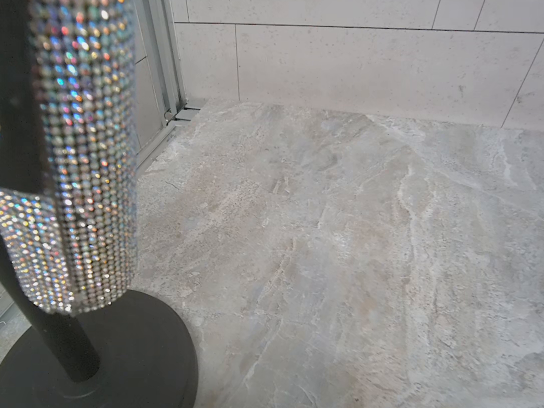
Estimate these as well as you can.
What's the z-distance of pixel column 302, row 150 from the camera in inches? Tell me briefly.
13.7 inches.
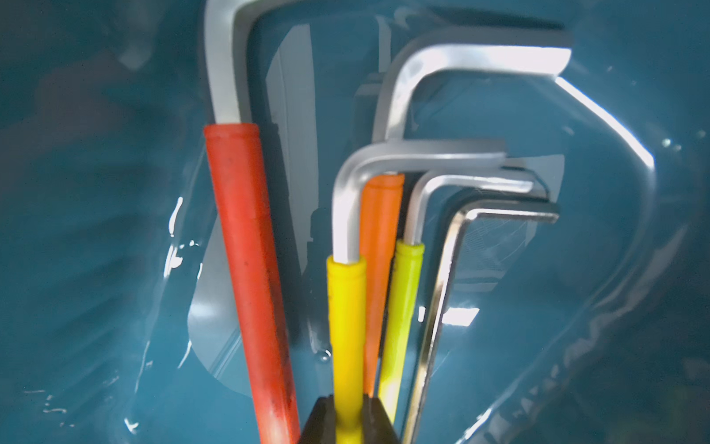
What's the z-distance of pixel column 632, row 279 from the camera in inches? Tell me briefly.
3.3 inches.
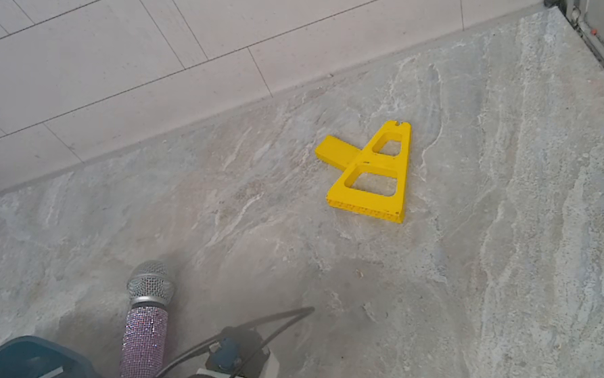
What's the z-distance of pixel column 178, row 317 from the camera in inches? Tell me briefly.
21.3 inches.
